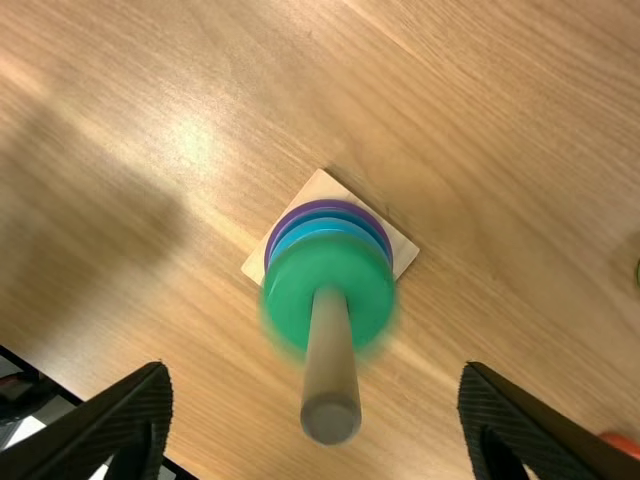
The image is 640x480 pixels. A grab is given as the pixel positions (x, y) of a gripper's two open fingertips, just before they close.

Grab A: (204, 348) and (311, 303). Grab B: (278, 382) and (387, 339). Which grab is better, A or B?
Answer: B

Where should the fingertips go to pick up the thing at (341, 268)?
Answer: [[270, 346], [390, 349]]

